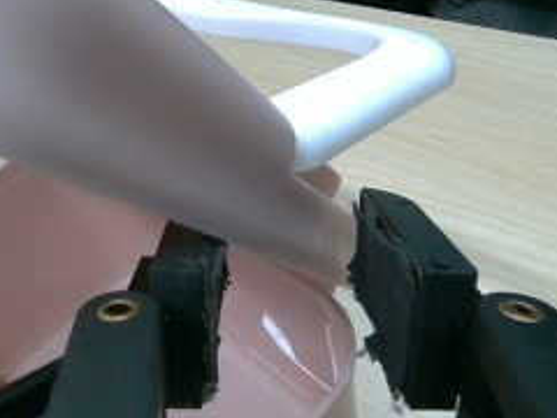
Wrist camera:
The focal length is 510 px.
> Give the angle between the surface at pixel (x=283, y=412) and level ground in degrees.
4
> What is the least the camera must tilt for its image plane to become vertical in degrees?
46
